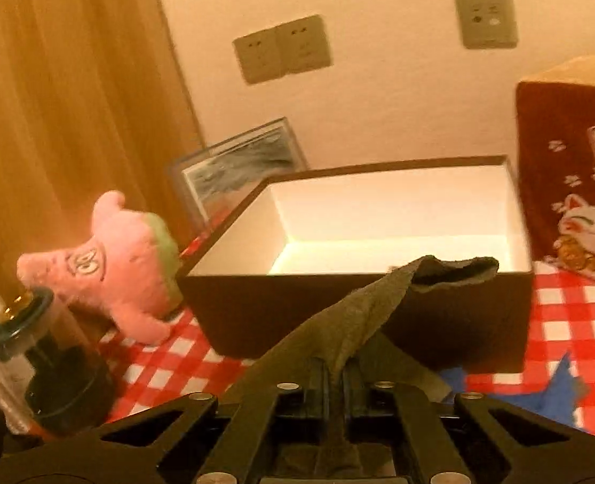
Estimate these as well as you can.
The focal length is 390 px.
1. which of the spot at 486,182 and the spot at 28,341 does the camera see from farther away
spot at 486,182
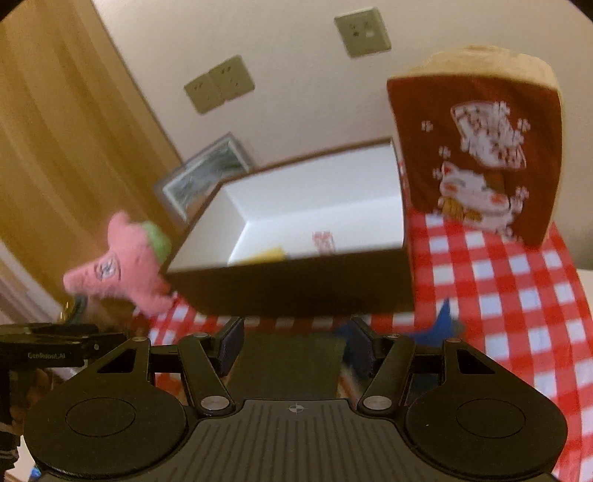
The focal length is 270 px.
2. which of the spot at 434,333 and the spot at 473,282 does the camera see from farther away
spot at 473,282
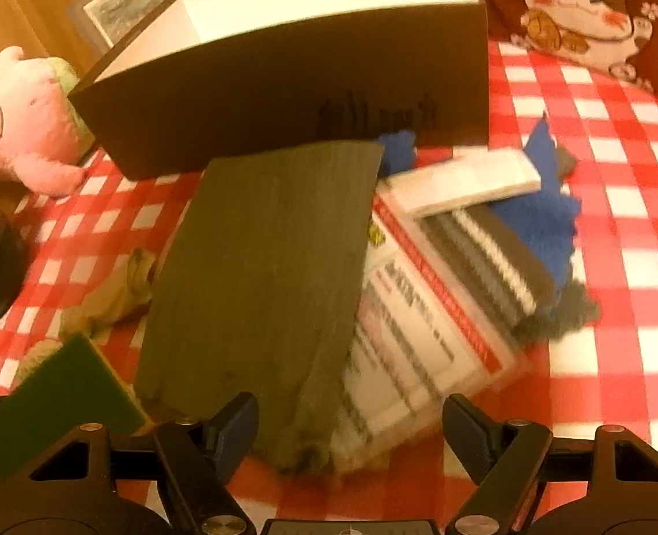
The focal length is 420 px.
3. which of the spot at 288,504 and the spot at 624,38 does the camera see from farther away
spot at 624,38
